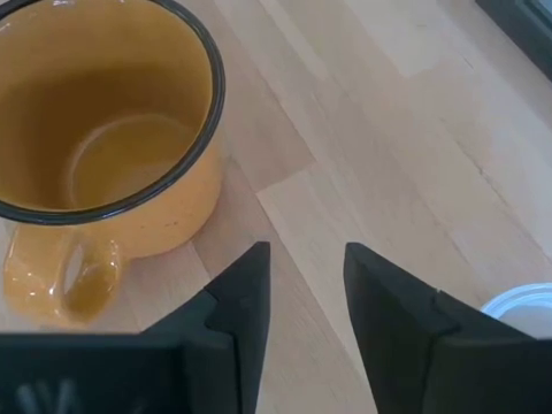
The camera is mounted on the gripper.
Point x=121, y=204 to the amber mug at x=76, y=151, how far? About 124 millimetres apart.
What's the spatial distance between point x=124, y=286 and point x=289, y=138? Around 138 millimetres, point to point.
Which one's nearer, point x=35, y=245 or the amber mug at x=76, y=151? Point x=35, y=245 is closer.
